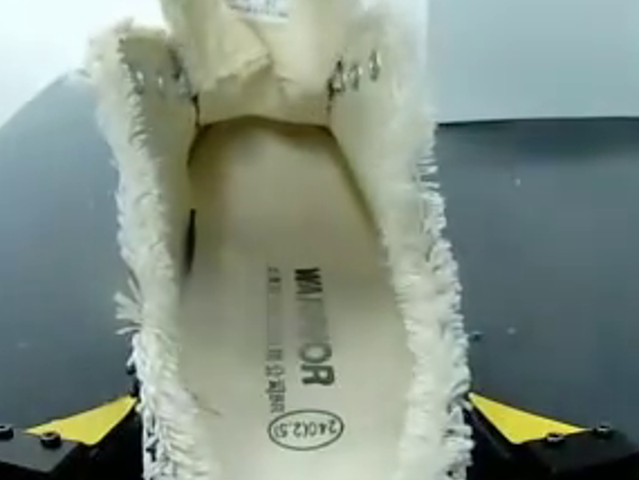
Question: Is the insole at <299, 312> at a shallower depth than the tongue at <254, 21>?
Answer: Yes.

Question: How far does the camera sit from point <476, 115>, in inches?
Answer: 13.8 inches.

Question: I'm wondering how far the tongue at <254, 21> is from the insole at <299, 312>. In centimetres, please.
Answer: 10.1 centimetres.

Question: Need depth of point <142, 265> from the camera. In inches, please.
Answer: 4.1 inches.

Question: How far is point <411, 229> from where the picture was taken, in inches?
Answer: 4.2 inches.

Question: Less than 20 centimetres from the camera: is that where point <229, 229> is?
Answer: Yes.

